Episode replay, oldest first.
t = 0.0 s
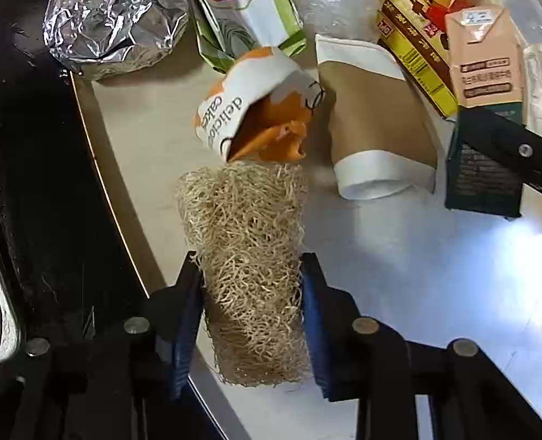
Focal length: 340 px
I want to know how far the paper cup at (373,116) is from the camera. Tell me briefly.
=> 0.148 m or so.
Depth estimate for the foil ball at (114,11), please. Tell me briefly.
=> Roughly 0.118 m.
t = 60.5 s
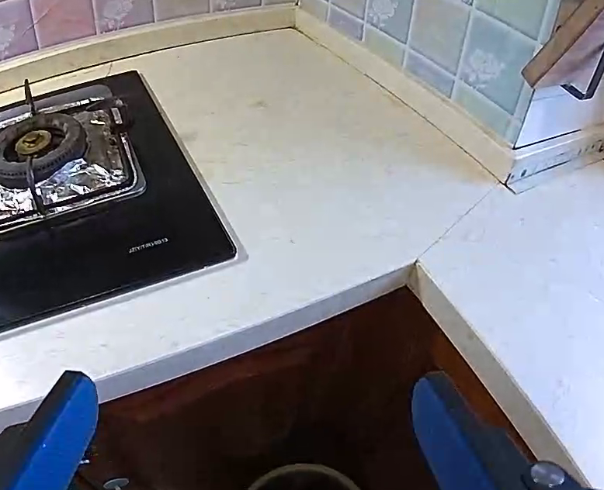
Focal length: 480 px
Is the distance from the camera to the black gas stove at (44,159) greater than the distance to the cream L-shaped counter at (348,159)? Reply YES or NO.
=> NO.
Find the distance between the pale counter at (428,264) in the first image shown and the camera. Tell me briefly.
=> It's 0.187 m away.
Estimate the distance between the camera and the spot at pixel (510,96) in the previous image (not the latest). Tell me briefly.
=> Looks like 0.121 m.
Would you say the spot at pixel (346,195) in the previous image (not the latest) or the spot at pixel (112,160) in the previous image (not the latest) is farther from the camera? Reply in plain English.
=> the spot at pixel (346,195) in the previous image (not the latest)
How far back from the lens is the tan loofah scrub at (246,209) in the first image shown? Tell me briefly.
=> Depth: 0.111 m.
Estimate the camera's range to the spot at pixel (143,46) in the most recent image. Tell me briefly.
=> Roughly 0.760 m.
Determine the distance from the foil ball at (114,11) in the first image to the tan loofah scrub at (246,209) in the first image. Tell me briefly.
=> ~0.106 m
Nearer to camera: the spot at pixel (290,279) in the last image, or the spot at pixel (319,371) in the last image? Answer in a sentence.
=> The spot at pixel (290,279) in the last image is closer to the camera.
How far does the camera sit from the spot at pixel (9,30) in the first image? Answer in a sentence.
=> The camera is 0.121 m from the spot at pixel (9,30) in the first image.
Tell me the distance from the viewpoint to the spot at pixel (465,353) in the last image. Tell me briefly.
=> 0.453 m.
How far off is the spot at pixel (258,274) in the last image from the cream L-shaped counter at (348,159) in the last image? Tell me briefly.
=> Looks like 0.215 m.
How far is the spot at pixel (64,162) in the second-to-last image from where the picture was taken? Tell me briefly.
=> Estimated at 0.127 m.
